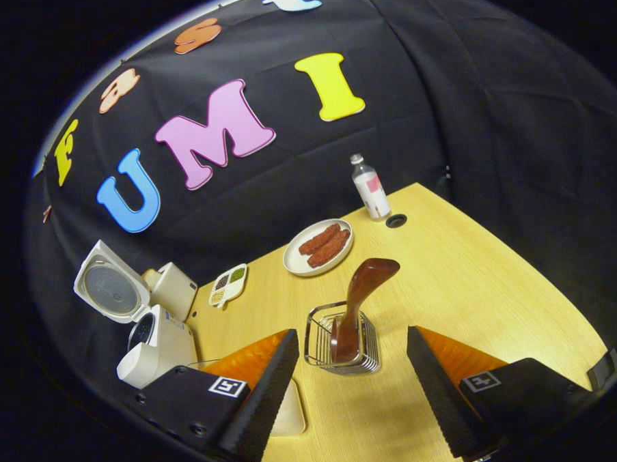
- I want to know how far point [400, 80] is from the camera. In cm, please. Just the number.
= 57.0
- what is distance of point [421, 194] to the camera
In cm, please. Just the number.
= 53.7
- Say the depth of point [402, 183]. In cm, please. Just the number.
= 76.0
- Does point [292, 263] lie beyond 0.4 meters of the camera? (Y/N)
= Y
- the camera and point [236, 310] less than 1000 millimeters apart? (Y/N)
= Y
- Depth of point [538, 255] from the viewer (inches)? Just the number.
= 17.7
